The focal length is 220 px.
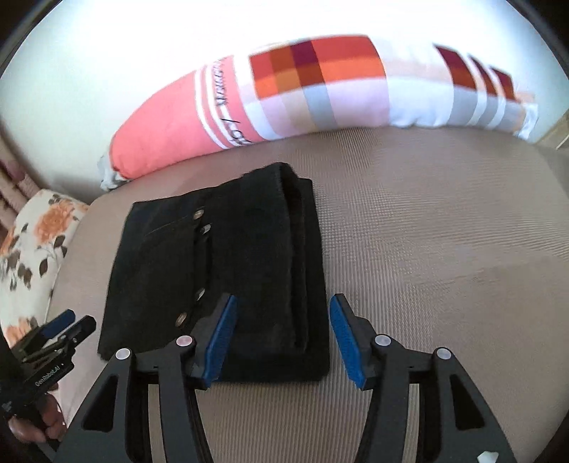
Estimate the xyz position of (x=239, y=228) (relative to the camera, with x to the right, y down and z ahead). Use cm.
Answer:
(-4.3, -1.2, 20.8)

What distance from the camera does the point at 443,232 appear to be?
0.620 feet

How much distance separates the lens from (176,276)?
8.20 inches

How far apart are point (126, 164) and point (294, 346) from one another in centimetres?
53.9

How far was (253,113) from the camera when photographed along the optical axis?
0.962 feet

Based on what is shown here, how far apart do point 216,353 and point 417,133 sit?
0.390 m

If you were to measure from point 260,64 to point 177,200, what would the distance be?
239 mm

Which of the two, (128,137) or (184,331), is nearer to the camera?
(184,331)

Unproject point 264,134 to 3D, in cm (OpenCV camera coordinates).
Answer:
(-3.3, -17.8, 33.2)

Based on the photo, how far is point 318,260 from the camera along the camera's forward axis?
204 millimetres

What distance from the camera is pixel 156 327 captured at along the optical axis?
188 mm

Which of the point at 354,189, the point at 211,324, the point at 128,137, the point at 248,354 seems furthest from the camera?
the point at 128,137

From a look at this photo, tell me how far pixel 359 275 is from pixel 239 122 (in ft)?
0.939

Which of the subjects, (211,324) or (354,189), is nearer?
(211,324)

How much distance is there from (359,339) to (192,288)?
0.552ft

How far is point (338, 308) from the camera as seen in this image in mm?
103

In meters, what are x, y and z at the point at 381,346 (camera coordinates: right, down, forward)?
(0.037, 0.040, 0.072)

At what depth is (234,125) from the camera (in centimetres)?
31.4

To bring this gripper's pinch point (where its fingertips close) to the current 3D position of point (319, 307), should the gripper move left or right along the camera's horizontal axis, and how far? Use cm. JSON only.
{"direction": "right", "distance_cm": 2.9}

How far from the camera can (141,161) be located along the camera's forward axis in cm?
40.2

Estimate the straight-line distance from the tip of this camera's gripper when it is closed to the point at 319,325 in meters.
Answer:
0.061

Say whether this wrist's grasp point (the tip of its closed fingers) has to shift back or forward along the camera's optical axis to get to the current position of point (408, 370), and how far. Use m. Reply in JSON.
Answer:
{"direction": "back", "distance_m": 0.072}

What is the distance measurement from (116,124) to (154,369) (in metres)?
0.635

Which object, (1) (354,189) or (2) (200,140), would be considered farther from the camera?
(2) (200,140)

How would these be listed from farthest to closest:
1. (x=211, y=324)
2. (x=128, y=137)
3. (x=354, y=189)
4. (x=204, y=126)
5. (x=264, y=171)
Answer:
(x=128, y=137), (x=204, y=126), (x=354, y=189), (x=264, y=171), (x=211, y=324)

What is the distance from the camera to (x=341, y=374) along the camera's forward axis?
150 mm

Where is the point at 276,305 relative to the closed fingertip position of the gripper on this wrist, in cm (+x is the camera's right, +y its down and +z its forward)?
(-0.8, 1.4, 3.9)
